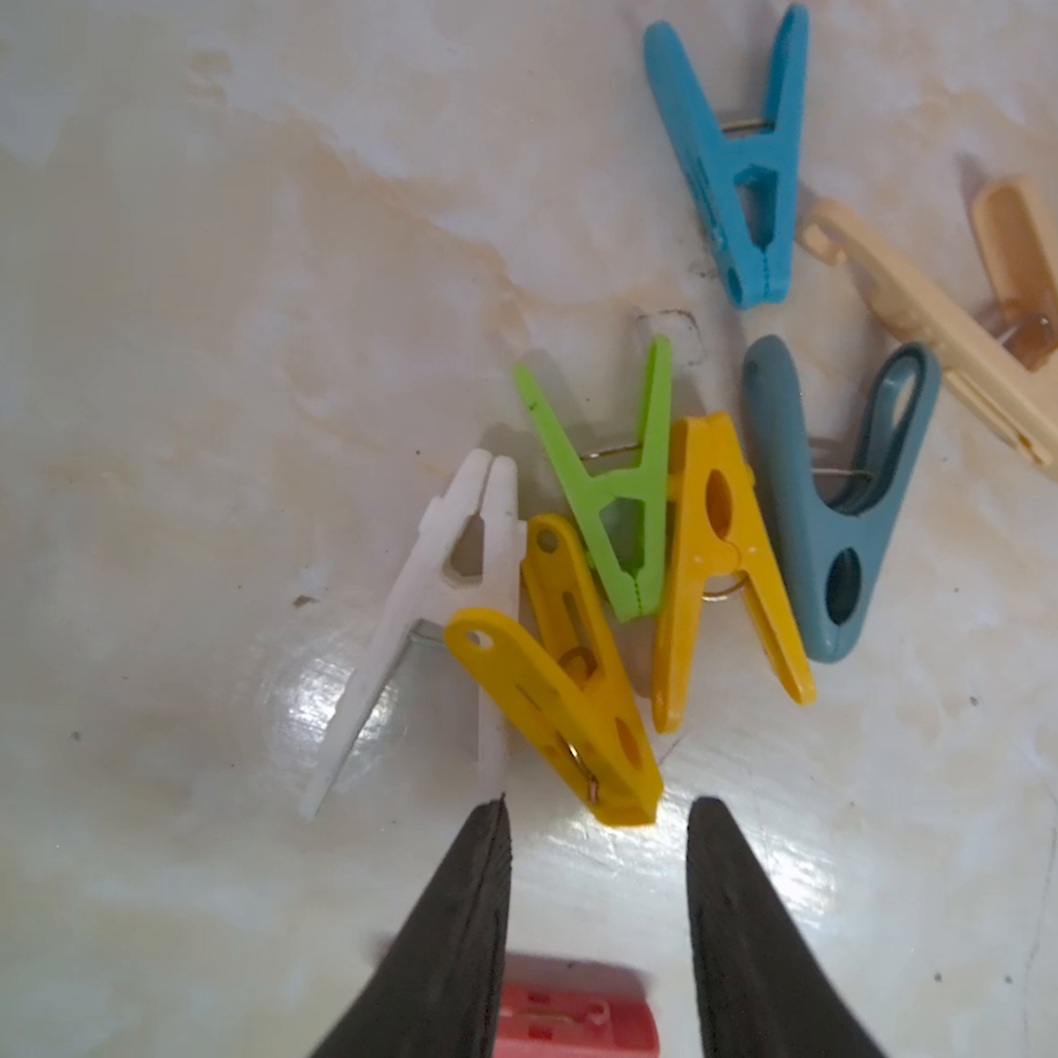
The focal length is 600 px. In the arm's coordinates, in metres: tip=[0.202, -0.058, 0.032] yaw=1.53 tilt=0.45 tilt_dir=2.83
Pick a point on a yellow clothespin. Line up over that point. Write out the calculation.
Yellow clothespin: pixel (562, 695)
Spot straight below the gripper: (578, 808)
Offset right in the image ≈ -0.004 m
Offset up in the image ≈ 0.023 m
Image right, in the arm's axes = (cos(yaw), sin(yaw)) = (cos(1.53), sin(1.53)) = (0.041, 0.999)
Image up, in the arm's axes = (-sin(yaw), cos(yaw)) = (-0.999, 0.041)
Move = offset right × image right + offset up × image up = -0.004 × (0.041, 0.999) + 0.023 × (-0.999, 0.041) = (-0.023, -0.003) m
Target = tip + move = (0.202, -0.058) + (-0.023, -0.003) = (0.179, -0.061) m
Length of the move = √((-0.023)² + (-0.003)²) = 0.023 m
Already lined up (within 0.02 m)? 0.023 ≥ 0.02, so no
